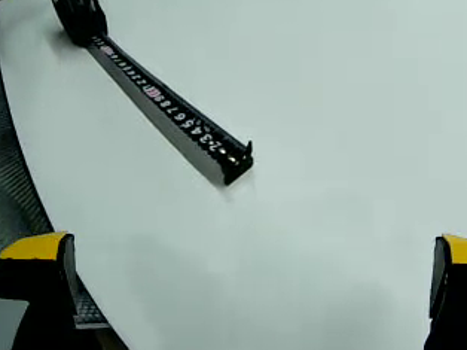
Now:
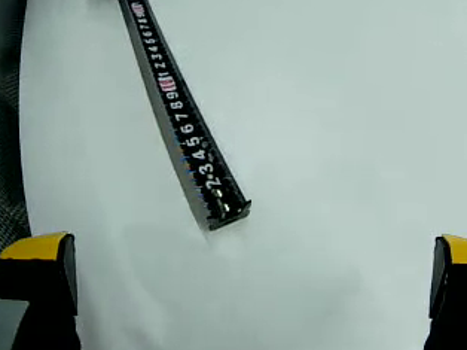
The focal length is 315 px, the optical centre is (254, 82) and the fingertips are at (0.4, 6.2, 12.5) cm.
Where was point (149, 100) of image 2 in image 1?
[140, 111]
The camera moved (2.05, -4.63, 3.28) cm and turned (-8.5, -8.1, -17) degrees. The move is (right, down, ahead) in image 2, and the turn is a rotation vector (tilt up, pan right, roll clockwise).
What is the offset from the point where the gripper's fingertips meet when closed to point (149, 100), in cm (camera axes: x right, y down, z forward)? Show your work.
In image 1: (140, 111)
Lens distortion: small
With the camera's turn undone = (140, 111) rotated by (8.5, 8.1, 17) degrees = (191, 38)
Parallax in y = 38 - 100 = -62 px
Pixels from centre = 38 - 82 = -44 px
Depth = (focal length * move down - pixels from centre * move ahead) / parallax = (315 * (-4.63) - (-44) * 3.28) / (-62) = (-1458.45 - (-144.32)) / (-62) = -1314.13 / (-62) = 21.2 cm
Right of the camera ≈ -7.4 cm
Down from the camera ≈ 1.3 cm
Offset = (right, down, depth) - fingertips = (-7.4, 1.3, 21.2) - (0.4, 6.2, 12.5) = (-7.8, -4.9, 8.7) cm
Would closing now pinch that exact spot? no
